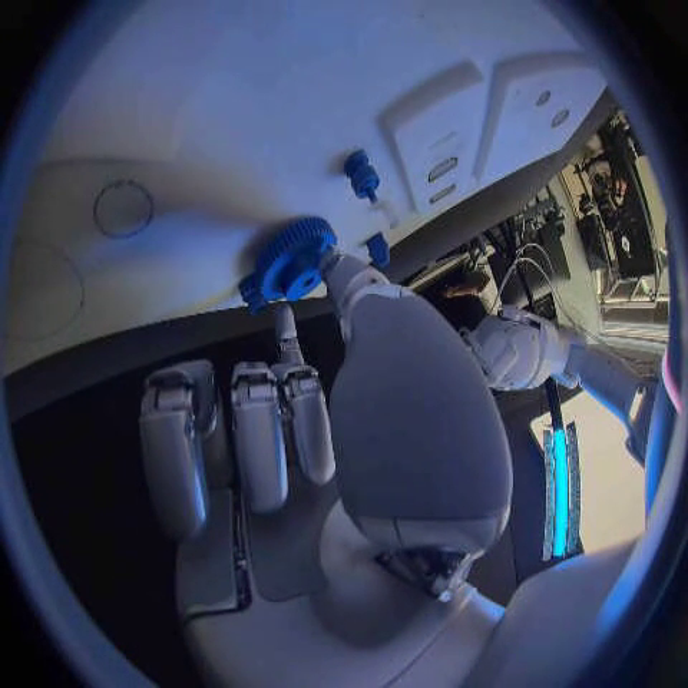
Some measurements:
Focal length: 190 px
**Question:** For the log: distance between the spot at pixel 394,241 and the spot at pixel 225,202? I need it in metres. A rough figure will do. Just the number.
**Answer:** 0.21

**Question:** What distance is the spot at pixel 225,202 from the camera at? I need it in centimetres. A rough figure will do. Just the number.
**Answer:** 7

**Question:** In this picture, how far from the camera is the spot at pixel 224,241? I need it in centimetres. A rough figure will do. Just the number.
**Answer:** 9

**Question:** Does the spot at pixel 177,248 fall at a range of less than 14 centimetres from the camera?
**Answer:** yes

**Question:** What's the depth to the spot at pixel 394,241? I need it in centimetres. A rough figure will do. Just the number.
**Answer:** 24

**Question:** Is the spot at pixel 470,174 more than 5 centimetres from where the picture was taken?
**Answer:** yes

